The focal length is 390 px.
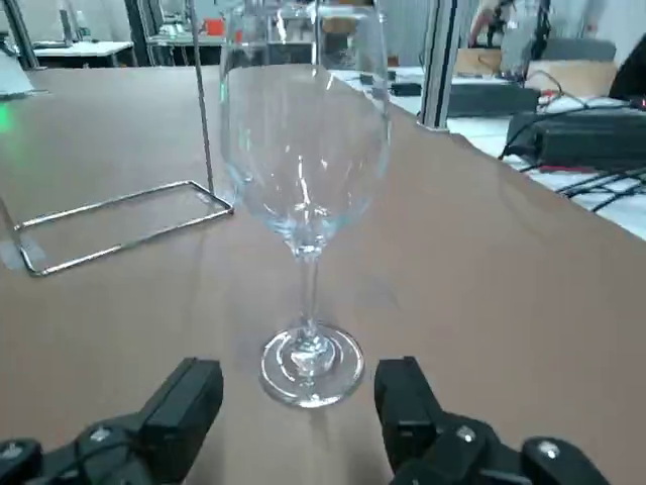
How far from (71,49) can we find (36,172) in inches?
119.79

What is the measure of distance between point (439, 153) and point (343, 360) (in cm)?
48.1

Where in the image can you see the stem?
(308, 294)

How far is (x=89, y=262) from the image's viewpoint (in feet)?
1.160

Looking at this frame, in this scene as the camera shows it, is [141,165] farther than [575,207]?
Yes

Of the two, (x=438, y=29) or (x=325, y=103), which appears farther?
(x=438, y=29)

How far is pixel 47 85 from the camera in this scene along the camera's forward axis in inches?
48.33

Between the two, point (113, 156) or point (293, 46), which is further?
point (113, 156)

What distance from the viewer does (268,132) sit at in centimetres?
16.1

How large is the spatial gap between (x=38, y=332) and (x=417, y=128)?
0.700 meters

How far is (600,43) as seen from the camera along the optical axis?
1785 mm

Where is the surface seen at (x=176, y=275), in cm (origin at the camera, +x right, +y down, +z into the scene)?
(-13.0, 2.5, 33.7)

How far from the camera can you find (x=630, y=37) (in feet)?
12.077

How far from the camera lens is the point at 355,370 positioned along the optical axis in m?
0.248

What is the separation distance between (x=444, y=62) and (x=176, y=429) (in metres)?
0.761

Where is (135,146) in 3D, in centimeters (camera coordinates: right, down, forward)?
(-32.7, -17.3, 66.7)

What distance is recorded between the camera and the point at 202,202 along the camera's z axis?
46.7 cm

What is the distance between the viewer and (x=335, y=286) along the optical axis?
1.072 feet
